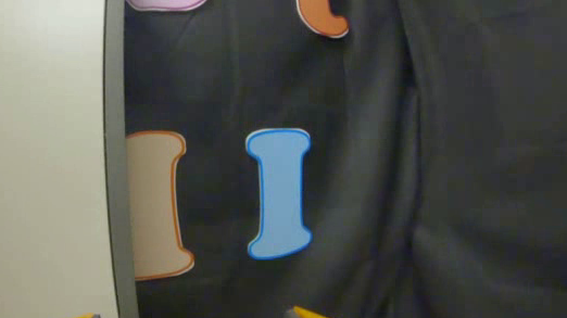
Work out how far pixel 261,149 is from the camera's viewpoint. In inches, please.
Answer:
The camera is 27.9 inches from pixel 261,149.
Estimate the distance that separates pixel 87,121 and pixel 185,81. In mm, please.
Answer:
420 millimetres
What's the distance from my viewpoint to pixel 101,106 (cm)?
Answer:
Looks like 24.1 centimetres.
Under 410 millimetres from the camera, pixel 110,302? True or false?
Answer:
true
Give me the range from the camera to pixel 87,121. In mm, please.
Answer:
It's about 236 millimetres away.
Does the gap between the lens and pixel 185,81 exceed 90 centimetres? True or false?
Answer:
false
